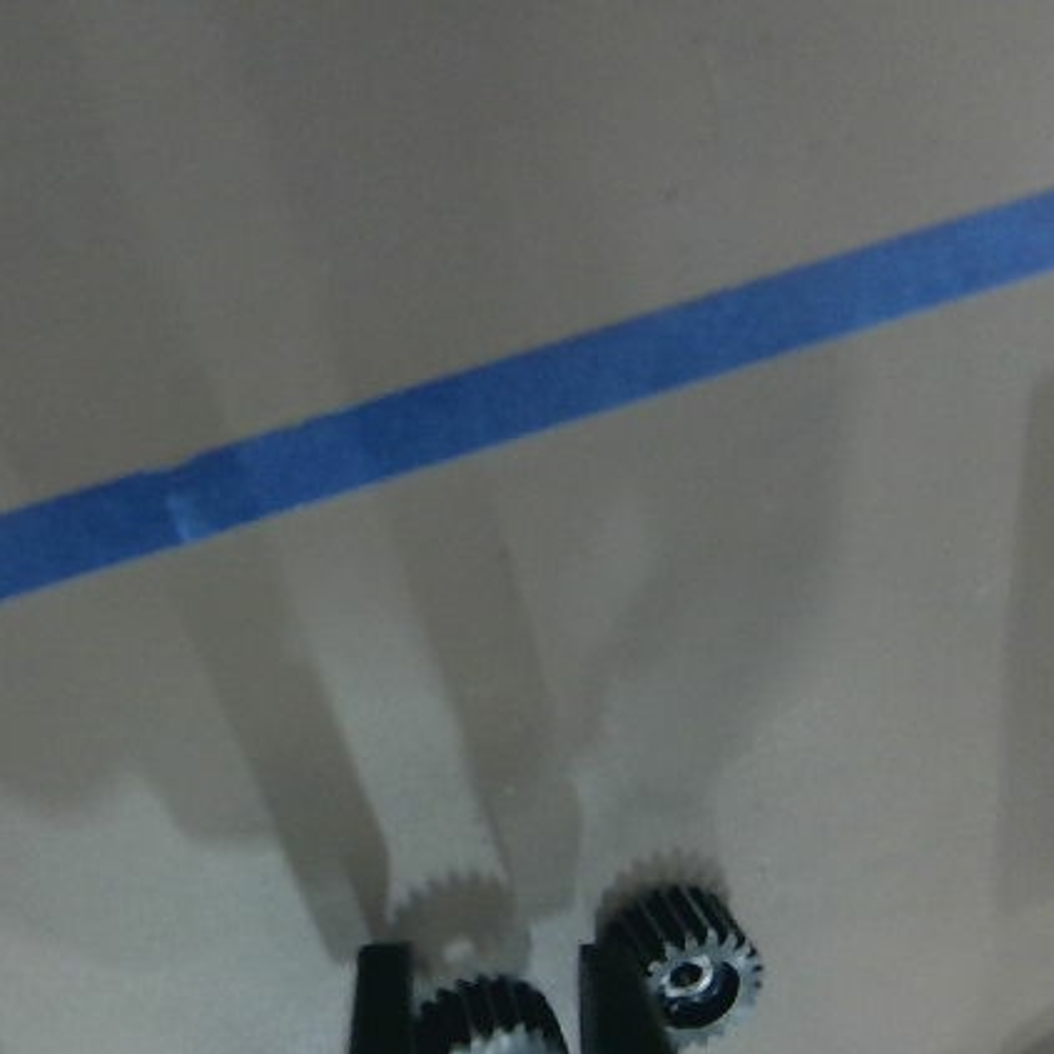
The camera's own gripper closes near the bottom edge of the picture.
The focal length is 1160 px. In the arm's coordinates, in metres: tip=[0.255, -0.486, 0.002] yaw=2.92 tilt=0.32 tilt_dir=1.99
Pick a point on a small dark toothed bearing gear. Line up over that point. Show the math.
Small dark toothed bearing gear: pixel (489, 1045)
Spot straight below the gripper: (495, 1017)
Offset right in the image ≈ -0.004 m
Offset up in the image ≈ 0.003 m
Image right, in the arm's axes = (cos(yaw), sin(yaw)) = (cos(2.92), sin(2.92)) = (-0.976, 0.220)
Image up, in the arm's axes = (-sin(yaw), cos(yaw)) = (-0.220, -0.976)
Move = offset right · image right + offset up · image up = -0.004 · (-0.976, 0.220) + 0.003 · (-0.220, -0.976) = (0.003, -0.004) m
Target = tip + move = (0.255, -0.486) + (0.003, -0.004) = (0.258, -0.490) m
Length of the move = √(0.003² + (-0.004)²) = 0.005 m
Lined up to begin with (within 0.02 m)? 0.005 < 0.02, so yes
